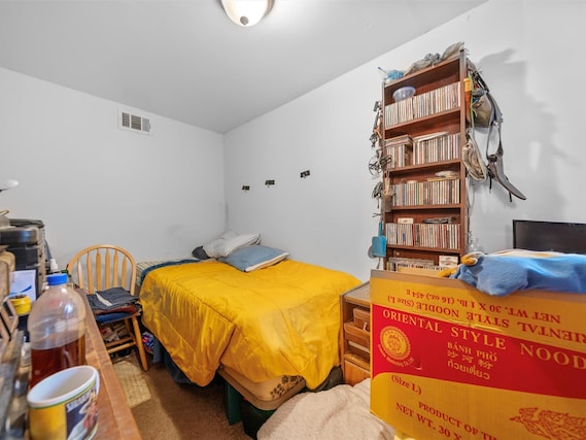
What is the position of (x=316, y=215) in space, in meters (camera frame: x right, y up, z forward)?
(0.22, 0.04, 2.35)

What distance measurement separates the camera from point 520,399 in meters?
0.55

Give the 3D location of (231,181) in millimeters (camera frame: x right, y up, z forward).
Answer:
(-912, 550, 3335)

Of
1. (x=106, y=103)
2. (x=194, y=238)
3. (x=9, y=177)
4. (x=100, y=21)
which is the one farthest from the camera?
(x=194, y=238)

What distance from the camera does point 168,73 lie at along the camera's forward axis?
1975mm

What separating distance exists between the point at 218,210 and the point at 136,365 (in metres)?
2.02

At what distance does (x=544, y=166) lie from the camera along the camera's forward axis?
52.4 inches

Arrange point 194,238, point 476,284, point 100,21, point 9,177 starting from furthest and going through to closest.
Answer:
point 194,238 → point 9,177 → point 100,21 → point 476,284

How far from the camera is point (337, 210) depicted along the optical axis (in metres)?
2.19

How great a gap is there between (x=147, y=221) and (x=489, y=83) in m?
3.24

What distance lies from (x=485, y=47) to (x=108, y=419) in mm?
2353

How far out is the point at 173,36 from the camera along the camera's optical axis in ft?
5.19

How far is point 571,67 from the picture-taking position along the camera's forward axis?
1.26m

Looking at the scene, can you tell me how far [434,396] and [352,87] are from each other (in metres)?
2.18

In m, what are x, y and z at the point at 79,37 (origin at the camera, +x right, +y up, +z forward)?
(-1.50, 1.27, 1.55)

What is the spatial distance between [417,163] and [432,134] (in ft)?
0.65

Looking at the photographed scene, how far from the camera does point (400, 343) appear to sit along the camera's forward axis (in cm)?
70

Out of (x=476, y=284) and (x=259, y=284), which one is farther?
(x=259, y=284)

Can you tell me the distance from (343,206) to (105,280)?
8.04 ft

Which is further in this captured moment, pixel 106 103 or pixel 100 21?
pixel 106 103

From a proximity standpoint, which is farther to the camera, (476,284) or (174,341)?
(174,341)

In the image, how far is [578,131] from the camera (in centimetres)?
125

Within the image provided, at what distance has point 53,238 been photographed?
2036mm
